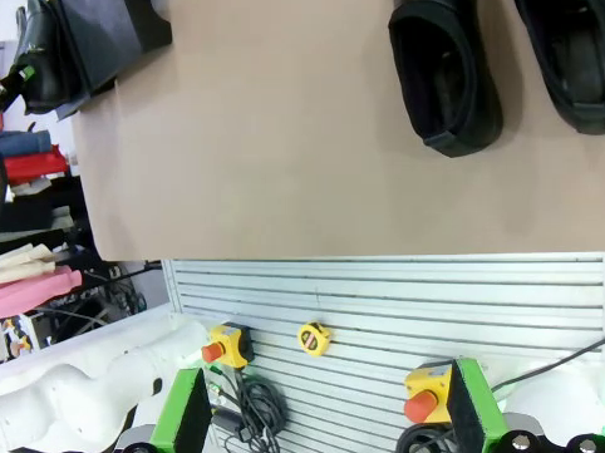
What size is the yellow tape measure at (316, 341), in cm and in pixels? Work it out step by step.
Physical span ≈ 5.9 cm
Endpoints: (302, 327), (325, 350)
Span in the image = √((325 − 302)² + (350 − 327)²) = 33 px
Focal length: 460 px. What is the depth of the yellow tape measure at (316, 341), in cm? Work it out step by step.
Distance = focal length × physical span ÷ span in the image = 460 × 5.9 ÷ 33 = 82.2 cm
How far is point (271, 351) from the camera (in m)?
0.93
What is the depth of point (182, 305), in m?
1.11
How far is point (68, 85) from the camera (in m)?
0.79
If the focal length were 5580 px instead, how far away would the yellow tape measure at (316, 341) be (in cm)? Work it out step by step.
Distance = focal length × physical span ÷ span in the image = 5580 × 5.9 ÷ 33 = 997.6 cm
